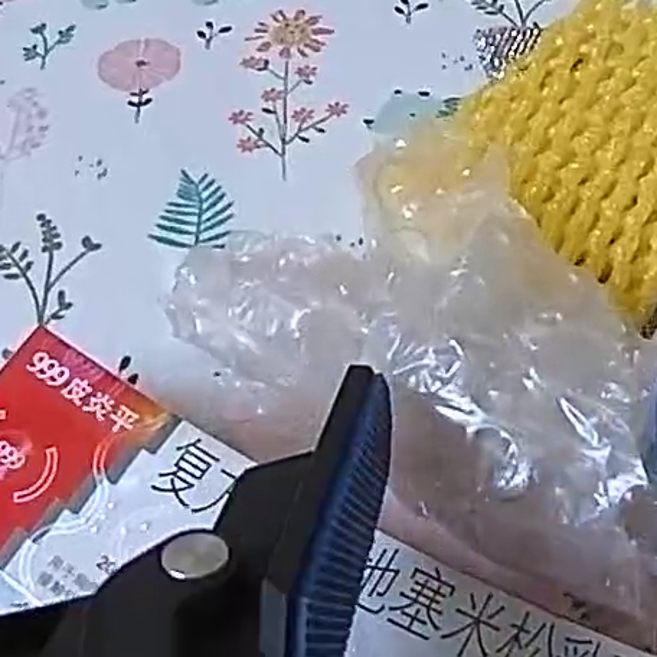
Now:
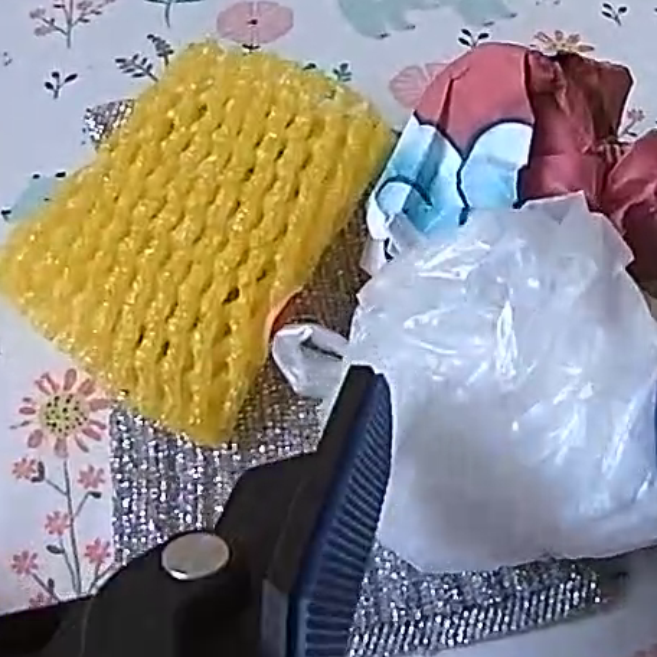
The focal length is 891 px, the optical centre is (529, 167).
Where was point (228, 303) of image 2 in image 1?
[651, 222]
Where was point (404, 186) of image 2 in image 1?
out of view
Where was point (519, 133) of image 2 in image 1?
out of view
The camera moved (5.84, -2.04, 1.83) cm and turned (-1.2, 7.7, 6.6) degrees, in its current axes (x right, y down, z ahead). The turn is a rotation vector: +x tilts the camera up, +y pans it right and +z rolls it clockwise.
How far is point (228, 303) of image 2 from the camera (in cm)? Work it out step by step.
Same point in image 1: (651, 222)
Lens distortion: too large to triangulate
Depth ≈ 15.7 cm
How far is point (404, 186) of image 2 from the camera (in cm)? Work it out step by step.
Same point in image 1: out of view, so can't triangulate
Depth ≈ 16.8 cm
